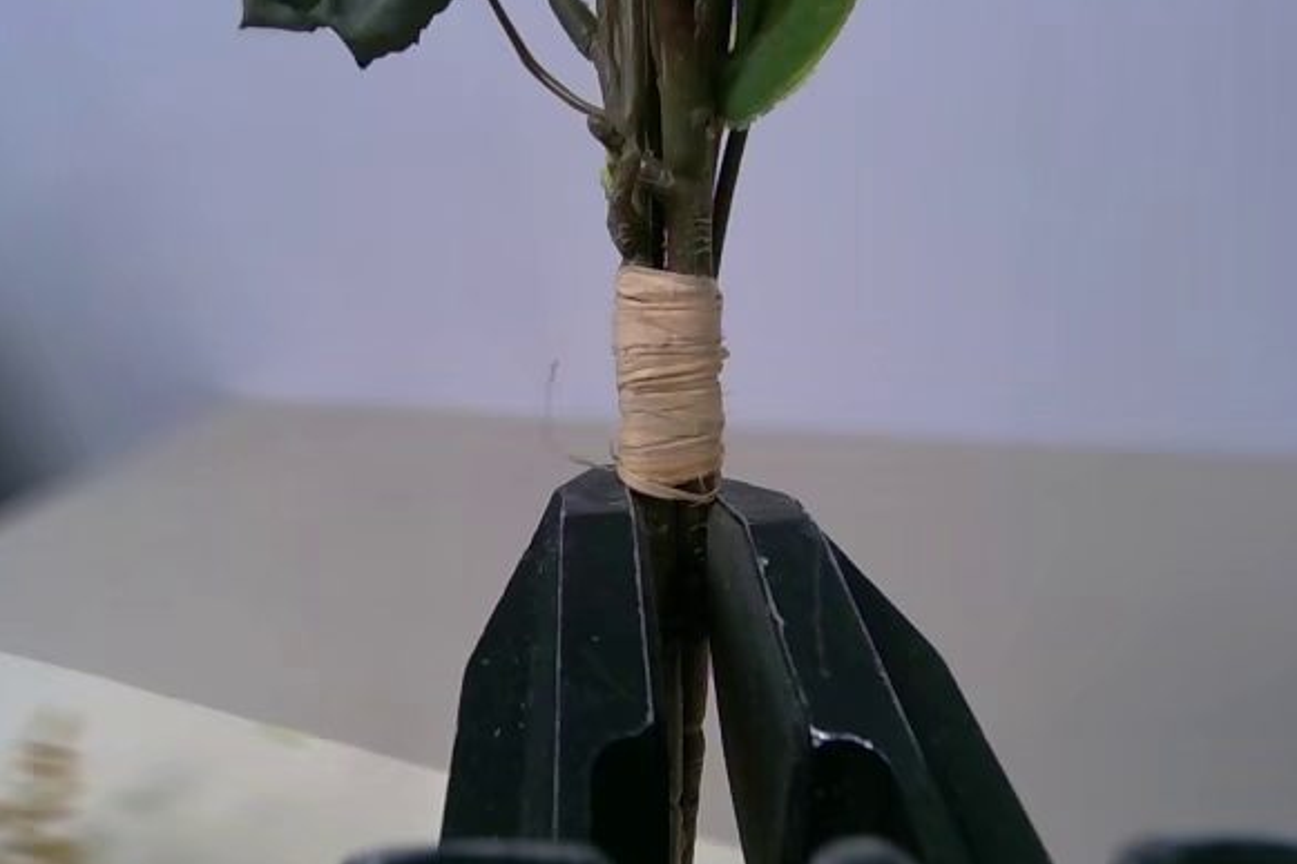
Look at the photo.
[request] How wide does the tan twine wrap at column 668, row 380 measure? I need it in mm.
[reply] Around 11 mm
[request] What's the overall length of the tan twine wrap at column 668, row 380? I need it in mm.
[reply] Around 23 mm
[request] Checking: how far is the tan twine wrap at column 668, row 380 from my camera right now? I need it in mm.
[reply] Around 91 mm
